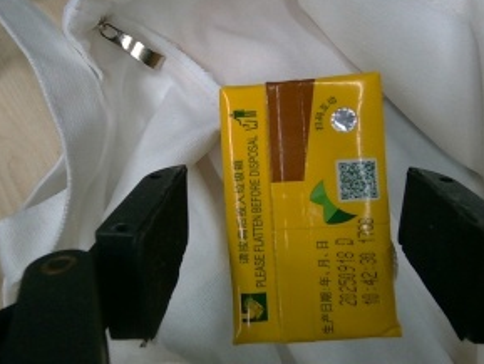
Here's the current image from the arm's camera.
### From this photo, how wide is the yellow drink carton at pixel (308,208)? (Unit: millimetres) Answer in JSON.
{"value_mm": 38}

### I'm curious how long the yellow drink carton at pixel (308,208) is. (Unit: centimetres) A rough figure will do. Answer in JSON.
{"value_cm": 6}

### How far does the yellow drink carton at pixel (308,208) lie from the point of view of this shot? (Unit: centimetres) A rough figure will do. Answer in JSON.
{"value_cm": 9}

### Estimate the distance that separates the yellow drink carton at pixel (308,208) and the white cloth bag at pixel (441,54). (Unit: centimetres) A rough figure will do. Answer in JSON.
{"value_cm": 13}

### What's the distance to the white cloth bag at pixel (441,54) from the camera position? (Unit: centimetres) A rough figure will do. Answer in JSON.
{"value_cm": 17}

